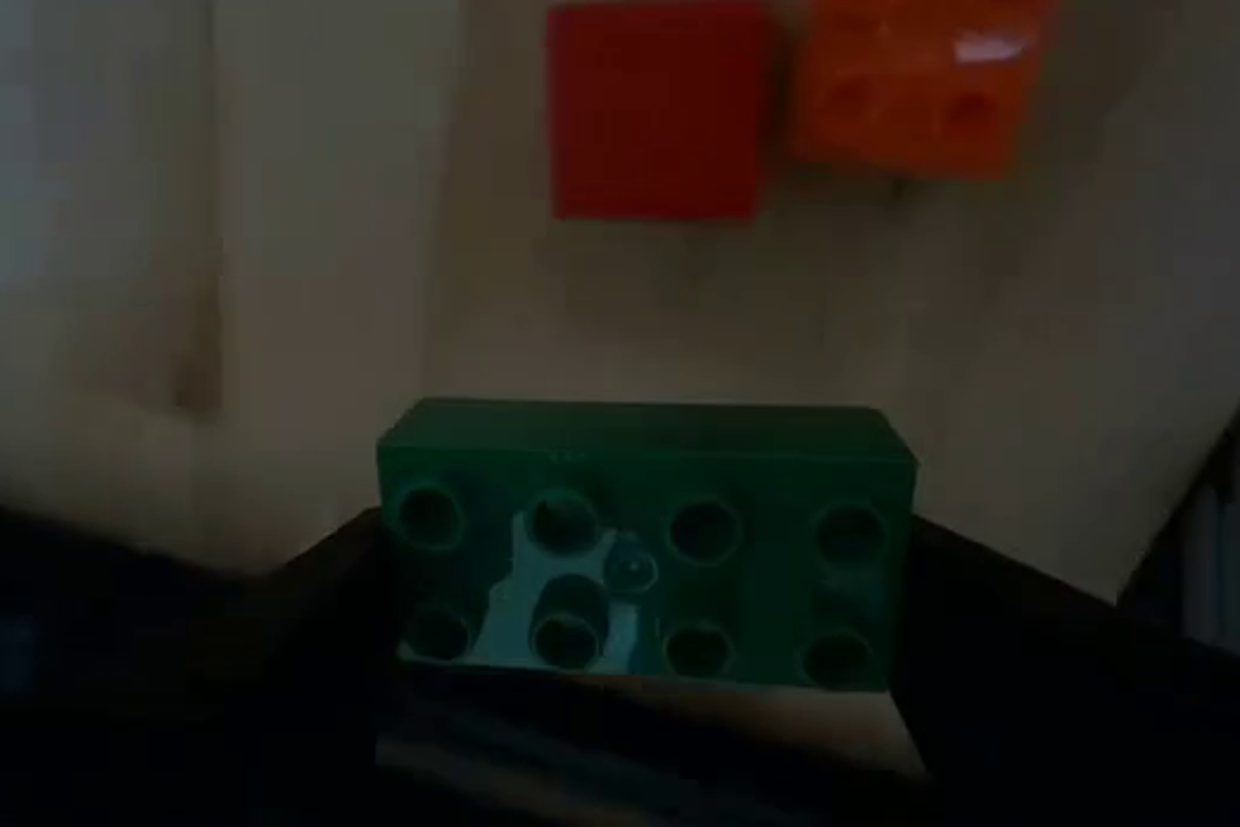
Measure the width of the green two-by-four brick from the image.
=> Approx. 32 mm.
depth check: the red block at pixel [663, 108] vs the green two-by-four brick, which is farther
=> The red block.
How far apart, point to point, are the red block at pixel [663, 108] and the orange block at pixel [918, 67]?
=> Approx. 35 mm.
